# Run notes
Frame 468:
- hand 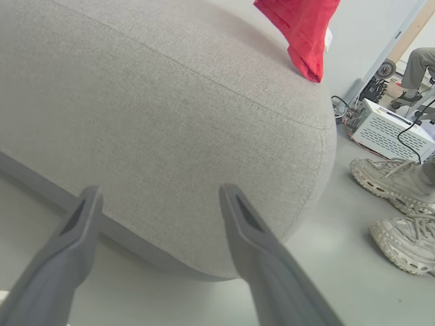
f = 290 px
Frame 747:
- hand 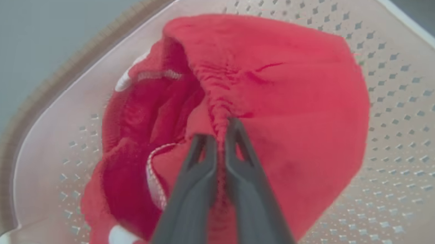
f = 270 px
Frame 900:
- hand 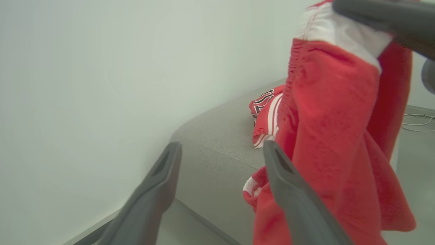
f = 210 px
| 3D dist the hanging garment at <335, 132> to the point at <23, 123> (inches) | 23.3 |
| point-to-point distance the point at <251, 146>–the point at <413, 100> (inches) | 56.6 |
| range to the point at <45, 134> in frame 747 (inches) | 7.6 |
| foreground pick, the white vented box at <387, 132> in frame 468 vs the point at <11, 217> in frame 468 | point at <11, 217> in frame 468 |
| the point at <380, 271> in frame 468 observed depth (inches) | 28.3 |
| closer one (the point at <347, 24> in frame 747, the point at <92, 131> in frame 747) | point at <347, 24> in frame 747 |
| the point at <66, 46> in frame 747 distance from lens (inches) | 13.4 |
